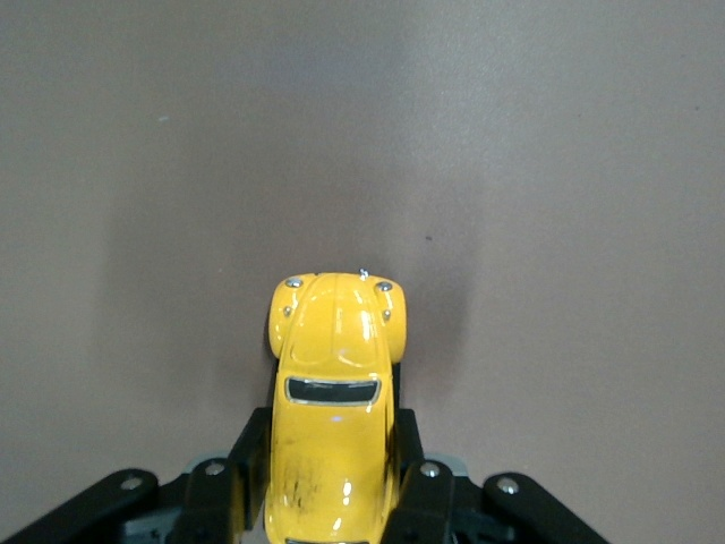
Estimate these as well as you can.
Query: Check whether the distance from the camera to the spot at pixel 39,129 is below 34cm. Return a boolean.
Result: True
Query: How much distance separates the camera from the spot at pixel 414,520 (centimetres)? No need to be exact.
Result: Roughly 9cm from the viewpoint.
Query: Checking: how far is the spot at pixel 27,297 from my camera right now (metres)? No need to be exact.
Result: The depth is 0.16m.
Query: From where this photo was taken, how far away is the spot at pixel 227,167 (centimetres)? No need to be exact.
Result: Roughly 17cm from the viewpoint.
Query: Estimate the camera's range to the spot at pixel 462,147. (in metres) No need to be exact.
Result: Around 0.17m.
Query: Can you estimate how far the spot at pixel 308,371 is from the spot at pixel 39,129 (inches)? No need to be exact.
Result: I get 6in.
